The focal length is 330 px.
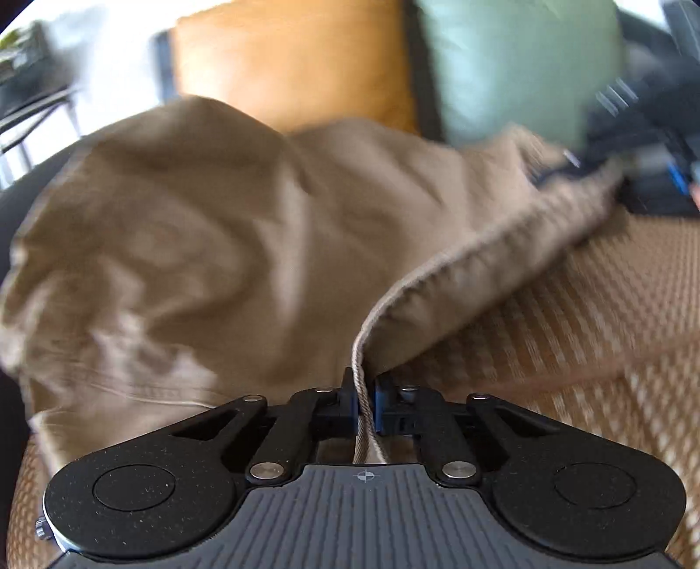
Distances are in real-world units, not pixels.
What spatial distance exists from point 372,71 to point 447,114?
13.5cm

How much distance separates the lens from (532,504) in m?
0.046

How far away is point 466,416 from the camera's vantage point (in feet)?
0.280

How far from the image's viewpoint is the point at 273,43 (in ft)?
1.277

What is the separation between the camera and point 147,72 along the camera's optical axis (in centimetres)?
54.2

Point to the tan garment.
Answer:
(197, 245)

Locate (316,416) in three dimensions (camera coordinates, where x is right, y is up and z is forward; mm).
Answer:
(-14, -34, 88)

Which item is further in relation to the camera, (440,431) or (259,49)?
(259,49)

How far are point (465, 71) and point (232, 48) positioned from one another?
1.268ft

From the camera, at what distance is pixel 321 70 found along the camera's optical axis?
407 mm

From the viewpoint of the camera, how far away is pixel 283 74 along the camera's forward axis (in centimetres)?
41.1

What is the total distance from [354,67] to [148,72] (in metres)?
0.596

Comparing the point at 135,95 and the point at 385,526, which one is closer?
the point at 385,526

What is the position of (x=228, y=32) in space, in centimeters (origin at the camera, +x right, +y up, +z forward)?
(-23.9, 46.7, 39.4)

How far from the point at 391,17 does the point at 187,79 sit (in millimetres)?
373

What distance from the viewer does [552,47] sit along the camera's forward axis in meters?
0.322

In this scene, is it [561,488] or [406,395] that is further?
[406,395]

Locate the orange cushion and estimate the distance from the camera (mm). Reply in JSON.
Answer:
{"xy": [298, 61], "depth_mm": 400}

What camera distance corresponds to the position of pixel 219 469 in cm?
5.7
